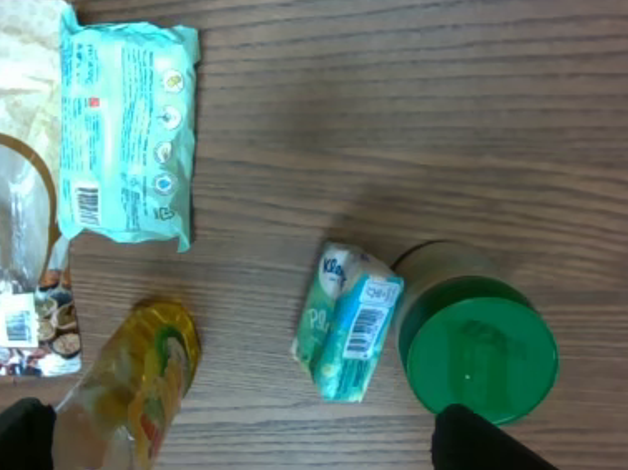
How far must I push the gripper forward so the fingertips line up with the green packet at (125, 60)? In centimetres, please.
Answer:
21.0 centimetres.
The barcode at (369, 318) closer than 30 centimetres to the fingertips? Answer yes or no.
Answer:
Yes.
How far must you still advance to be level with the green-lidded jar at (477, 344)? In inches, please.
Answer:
4.8 inches.
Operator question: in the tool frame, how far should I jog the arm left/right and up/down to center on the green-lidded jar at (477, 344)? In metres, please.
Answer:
0.095 metres right, 0.070 metres down.
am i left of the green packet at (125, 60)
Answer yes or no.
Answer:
No.
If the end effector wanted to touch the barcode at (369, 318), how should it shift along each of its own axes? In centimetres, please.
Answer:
5.6 centimetres right, 8.2 centimetres down, 15.9 centimetres forward.
